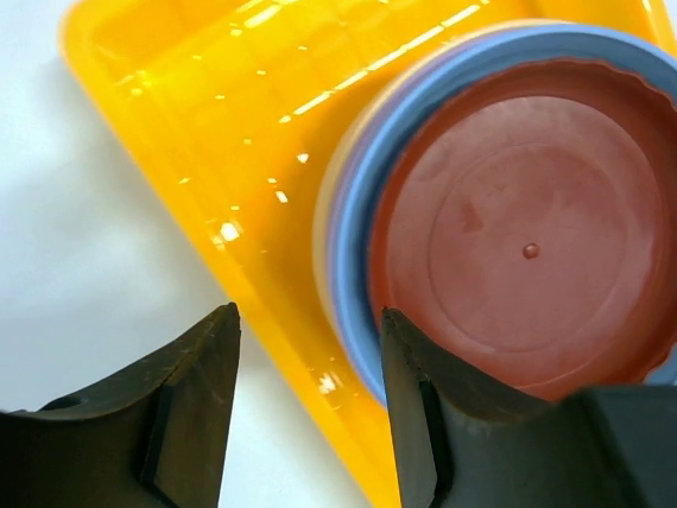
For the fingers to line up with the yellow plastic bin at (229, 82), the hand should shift five centimetres to the left.
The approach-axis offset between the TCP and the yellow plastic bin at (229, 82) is fifteen centimetres.
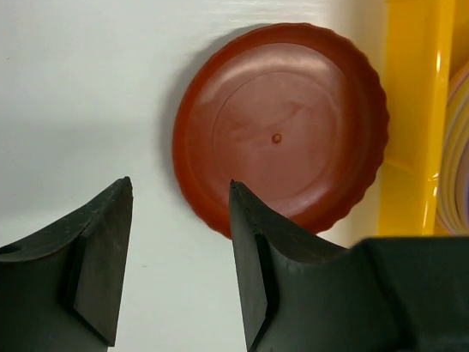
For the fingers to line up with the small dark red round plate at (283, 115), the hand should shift eight centimetres to the right.
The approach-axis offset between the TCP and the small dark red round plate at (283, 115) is eleven centimetres.
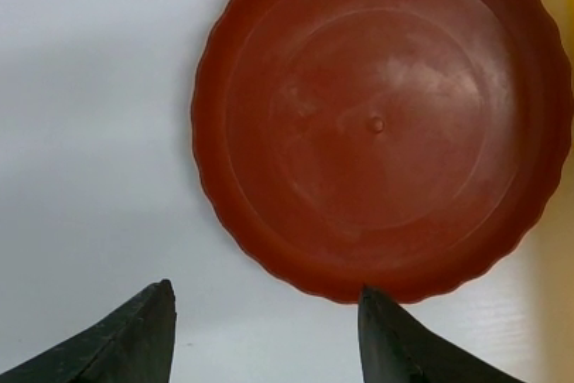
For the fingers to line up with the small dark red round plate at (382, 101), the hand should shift five centimetres to the right.
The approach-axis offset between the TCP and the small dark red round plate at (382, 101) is fourteen centimetres.
